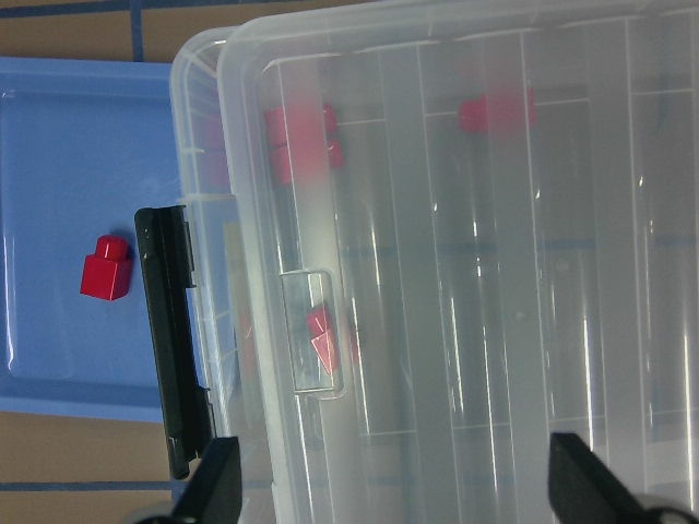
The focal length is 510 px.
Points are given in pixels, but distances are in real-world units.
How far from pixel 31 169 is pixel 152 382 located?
9.40 inches

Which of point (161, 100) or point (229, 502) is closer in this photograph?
point (229, 502)

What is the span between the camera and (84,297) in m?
0.503

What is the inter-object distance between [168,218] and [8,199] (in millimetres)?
282

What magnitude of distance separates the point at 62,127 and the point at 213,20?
177 mm

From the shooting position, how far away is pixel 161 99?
476 mm

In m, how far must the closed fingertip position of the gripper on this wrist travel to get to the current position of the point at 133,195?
0.416

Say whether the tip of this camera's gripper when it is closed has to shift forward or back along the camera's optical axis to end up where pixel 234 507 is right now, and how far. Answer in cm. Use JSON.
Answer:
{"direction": "back", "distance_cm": 2.1}

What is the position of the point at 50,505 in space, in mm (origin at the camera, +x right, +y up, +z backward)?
(-318, -255, -531)

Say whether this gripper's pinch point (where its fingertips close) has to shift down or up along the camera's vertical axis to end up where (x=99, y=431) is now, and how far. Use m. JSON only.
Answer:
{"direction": "down", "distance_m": 0.114}

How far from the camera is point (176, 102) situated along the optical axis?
0.311m

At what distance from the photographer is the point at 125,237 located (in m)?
0.494

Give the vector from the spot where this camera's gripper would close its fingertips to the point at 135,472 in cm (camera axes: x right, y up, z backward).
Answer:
(-23.6, -15.8, -36.2)

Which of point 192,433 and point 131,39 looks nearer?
point 192,433

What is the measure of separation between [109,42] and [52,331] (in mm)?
287

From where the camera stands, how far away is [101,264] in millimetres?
467

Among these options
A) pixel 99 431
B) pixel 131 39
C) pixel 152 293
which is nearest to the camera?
pixel 152 293

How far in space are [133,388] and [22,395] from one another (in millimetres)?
106

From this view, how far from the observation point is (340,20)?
299 mm

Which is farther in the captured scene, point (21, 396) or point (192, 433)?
point (21, 396)

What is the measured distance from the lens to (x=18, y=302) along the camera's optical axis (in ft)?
1.659

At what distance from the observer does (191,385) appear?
334mm

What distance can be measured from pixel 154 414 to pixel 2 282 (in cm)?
20.2

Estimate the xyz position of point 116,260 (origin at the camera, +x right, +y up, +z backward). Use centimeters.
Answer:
(-22.0, 0.4, -47.2)

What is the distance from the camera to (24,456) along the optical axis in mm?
525

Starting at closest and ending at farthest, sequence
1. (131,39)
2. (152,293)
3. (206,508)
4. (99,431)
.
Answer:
(206,508)
(152,293)
(131,39)
(99,431)

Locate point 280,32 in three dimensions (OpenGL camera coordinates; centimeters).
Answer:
(-4.3, 13.9, -30.2)
